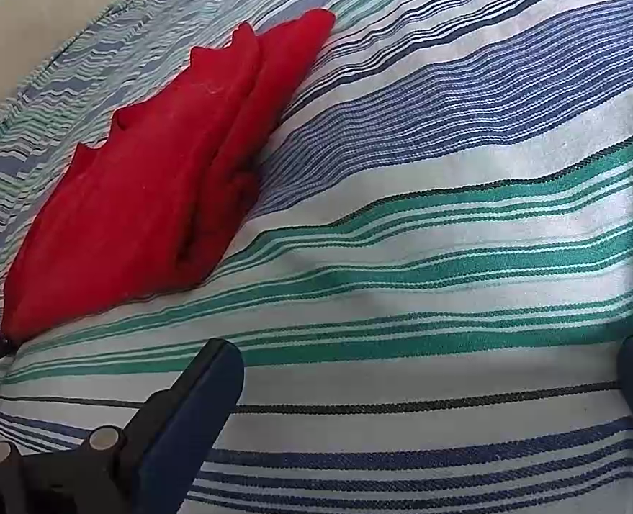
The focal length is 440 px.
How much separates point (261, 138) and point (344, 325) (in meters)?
0.110

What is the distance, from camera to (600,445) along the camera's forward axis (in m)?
0.064

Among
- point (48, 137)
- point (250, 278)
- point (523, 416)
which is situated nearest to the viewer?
point (523, 416)

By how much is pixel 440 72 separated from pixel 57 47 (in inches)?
56.92

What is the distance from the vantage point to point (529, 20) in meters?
0.137

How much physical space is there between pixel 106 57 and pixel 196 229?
1097 millimetres

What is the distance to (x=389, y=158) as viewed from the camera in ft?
0.450

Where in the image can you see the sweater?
(154,179)

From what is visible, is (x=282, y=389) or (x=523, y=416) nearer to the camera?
(x=523, y=416)

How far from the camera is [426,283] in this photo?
10.6 centimetres

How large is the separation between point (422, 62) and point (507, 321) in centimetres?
11.6

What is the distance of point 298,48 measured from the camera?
0.213 m

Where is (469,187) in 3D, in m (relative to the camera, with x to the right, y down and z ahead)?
(0.041, -0.018, 0.113)

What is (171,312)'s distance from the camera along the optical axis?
16.4cm

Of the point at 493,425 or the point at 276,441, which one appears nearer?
the point at 493,425

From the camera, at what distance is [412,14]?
0.191 meters

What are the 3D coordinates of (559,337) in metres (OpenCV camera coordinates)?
(0.048, 0.018, 0.080)

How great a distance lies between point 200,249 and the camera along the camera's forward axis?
172 millimetres
